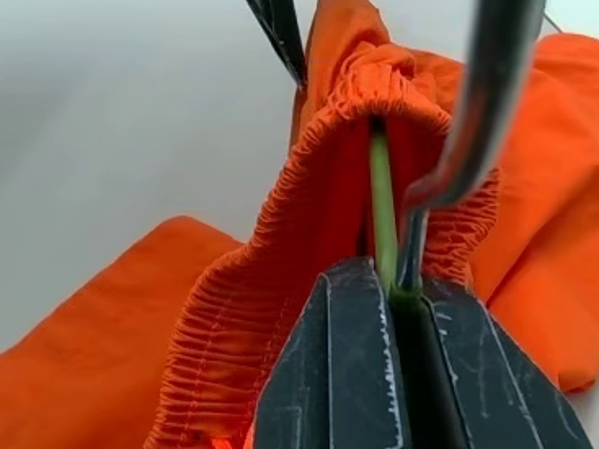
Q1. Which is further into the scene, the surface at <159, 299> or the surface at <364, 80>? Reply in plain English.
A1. I'd go with the surface at <159, 299>.

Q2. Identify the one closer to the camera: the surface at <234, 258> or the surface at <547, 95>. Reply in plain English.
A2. Going with the surface at <234, 258>.

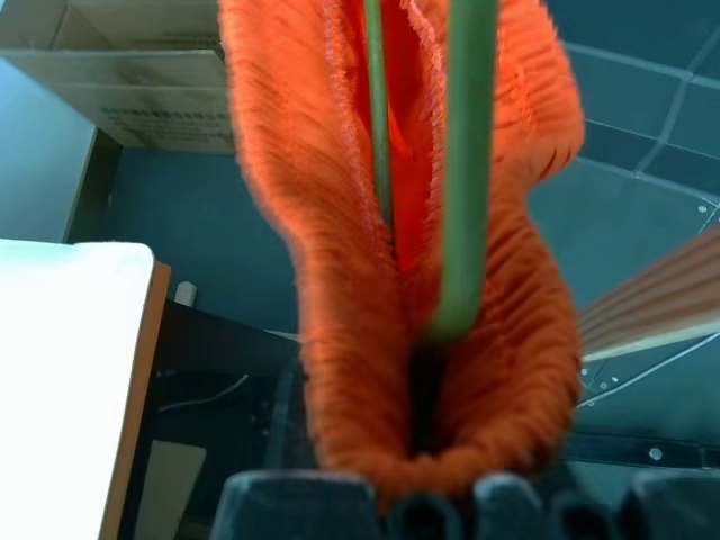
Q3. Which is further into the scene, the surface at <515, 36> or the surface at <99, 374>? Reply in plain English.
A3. I'd go with the surface at <99, 374>.

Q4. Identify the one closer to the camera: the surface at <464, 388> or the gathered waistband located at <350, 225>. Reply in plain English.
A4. Going with the surface at <464, 388>.

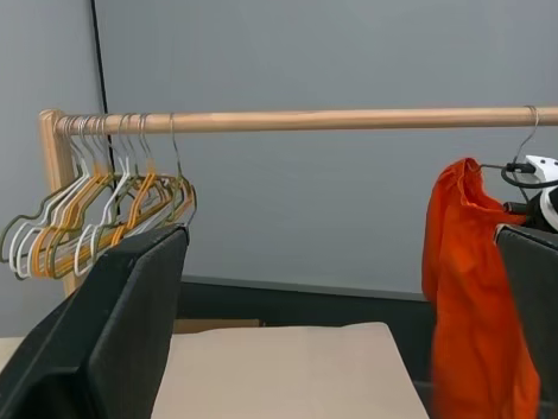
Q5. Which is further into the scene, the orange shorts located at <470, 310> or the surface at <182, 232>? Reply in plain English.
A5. I'd go with the orange shorts located at <470, 310>.

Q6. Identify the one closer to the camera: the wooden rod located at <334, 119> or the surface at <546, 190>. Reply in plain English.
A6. Going with the surface at <546, 190>.

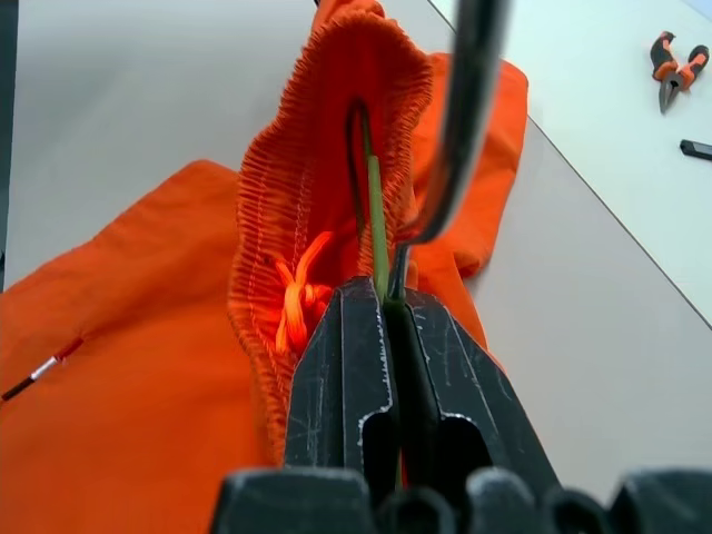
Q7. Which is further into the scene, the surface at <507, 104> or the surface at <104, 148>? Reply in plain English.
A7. I'd go with the surface at <507, 104>.

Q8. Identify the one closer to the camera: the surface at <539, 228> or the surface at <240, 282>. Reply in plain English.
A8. Going with the surface at <240, 282>.

